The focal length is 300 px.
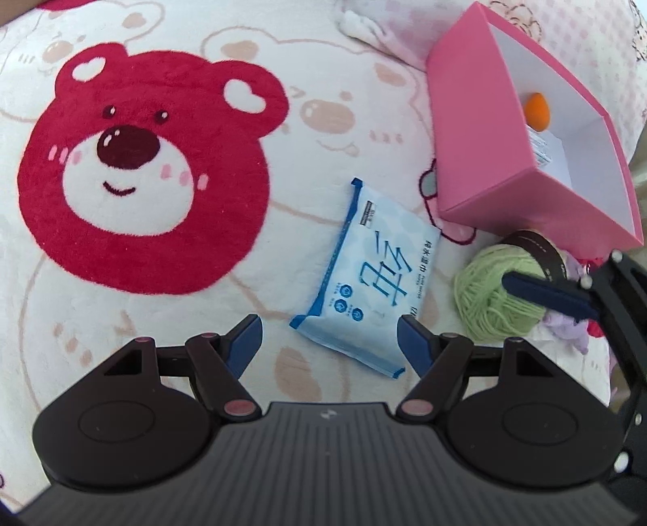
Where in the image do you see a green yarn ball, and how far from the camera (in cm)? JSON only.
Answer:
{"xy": [497, 300], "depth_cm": 18.4}

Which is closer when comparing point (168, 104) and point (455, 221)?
point (168, 104)

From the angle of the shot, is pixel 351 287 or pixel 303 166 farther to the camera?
pixel 303 166

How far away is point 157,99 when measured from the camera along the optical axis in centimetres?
19.5

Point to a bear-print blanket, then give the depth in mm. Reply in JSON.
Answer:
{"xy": [162, 324], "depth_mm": 161}

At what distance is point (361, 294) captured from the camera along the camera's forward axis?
0.183m

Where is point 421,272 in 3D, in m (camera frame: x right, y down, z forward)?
(0.069, 0.017, 0.211)

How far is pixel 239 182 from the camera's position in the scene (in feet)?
0.666

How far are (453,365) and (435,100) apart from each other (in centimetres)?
27.9

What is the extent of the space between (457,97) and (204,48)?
238mm

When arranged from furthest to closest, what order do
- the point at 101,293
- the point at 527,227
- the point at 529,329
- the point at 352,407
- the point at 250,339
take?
1. the point at 527,227
2. the point at 529,329
3. the point at 101,293
4. the point at 250,339
5. the point at 352,407

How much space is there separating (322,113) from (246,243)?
13.1cm

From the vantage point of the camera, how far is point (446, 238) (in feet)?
0.803

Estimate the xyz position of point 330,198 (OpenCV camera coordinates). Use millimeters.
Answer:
(3, -38, 223)

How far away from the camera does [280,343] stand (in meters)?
0.182

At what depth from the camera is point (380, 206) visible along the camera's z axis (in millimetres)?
214

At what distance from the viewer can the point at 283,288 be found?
19.3 cm

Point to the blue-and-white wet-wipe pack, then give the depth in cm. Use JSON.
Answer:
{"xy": [364, 283], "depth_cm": 18.6}

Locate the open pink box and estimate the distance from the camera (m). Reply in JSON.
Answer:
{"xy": [526, 134], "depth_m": 0.151}

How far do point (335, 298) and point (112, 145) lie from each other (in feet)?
0.651

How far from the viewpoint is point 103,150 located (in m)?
0.172
